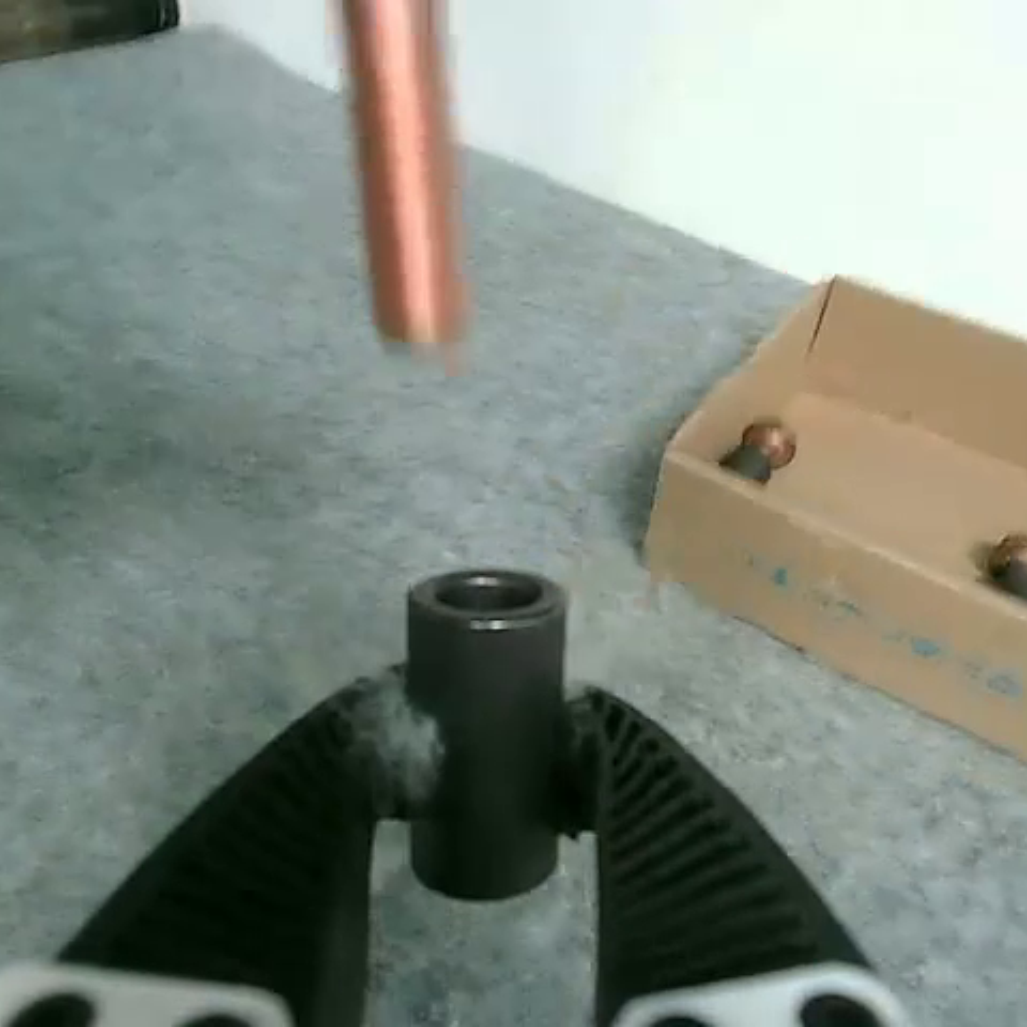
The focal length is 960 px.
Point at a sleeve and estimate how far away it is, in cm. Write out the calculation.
Location: (486, 709)
Edge pixels: (484, 570), (484, 899)
Span in pixels = 899 - 570 = 329 px
Actual span ≈ 3.8 cm
Depth = focal length * actual span / span in pixels = 960 * 3.8 / 329 = 11.1 cm
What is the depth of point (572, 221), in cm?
51.2
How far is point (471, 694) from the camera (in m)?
0.104
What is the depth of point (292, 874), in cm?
8.9
